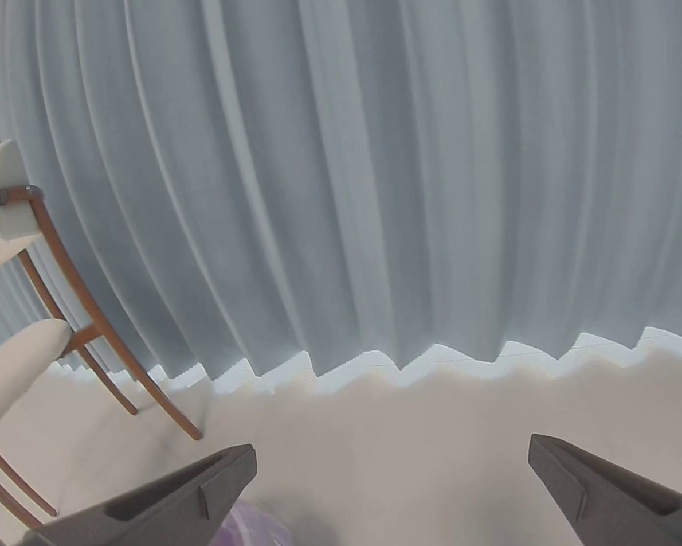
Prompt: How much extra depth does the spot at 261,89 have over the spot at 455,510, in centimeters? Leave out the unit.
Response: 11.6

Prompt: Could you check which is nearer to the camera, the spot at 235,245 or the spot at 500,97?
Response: spot at 500,97

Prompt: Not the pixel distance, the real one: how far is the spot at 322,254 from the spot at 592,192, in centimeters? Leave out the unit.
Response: 55.9

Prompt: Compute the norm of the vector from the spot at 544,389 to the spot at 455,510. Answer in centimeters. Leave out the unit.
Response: 35.2

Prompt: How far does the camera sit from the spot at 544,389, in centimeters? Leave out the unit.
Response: 54.8

